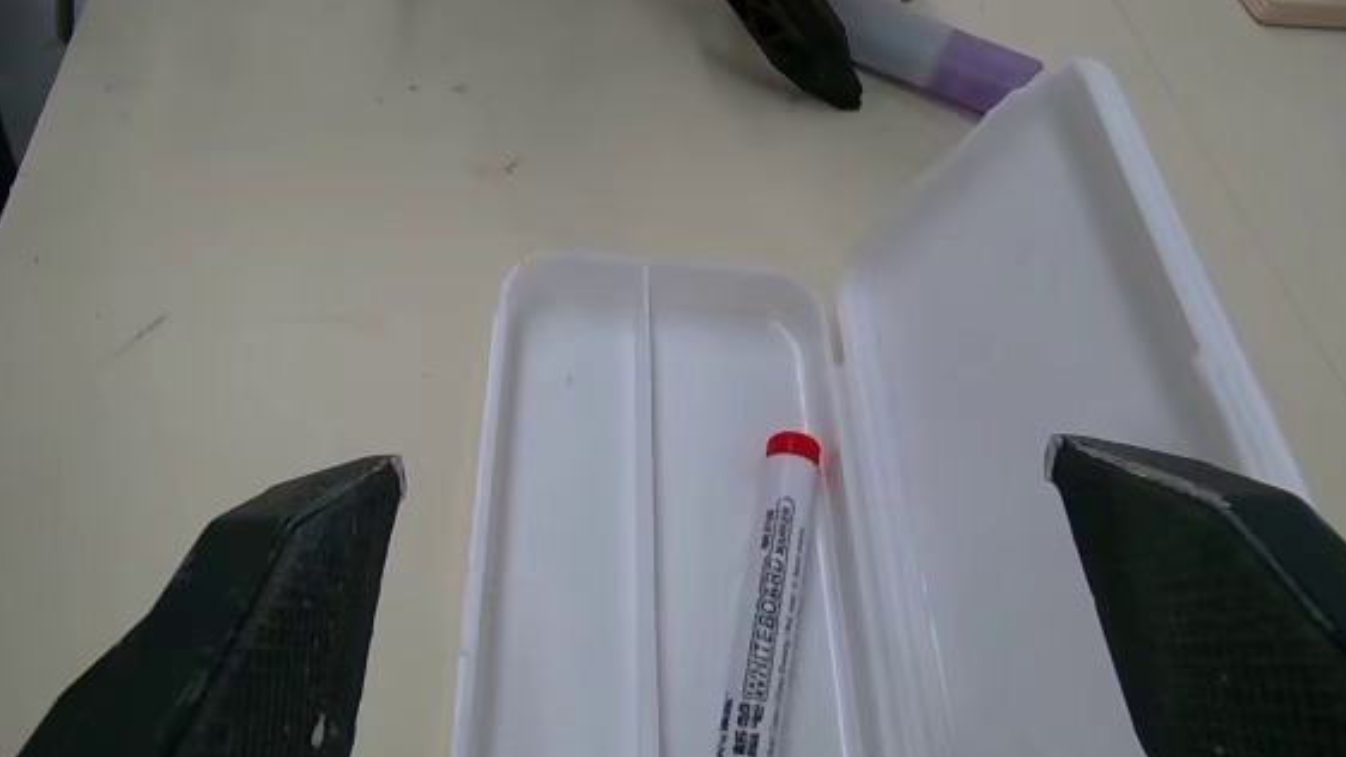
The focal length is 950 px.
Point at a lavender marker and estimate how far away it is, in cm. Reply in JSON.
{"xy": [940, 49], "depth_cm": 32.5}
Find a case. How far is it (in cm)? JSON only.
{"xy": [580, 600], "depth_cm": 21.2}
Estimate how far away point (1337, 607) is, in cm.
6.5
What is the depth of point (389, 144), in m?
0.282
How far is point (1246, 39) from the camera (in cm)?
39.2
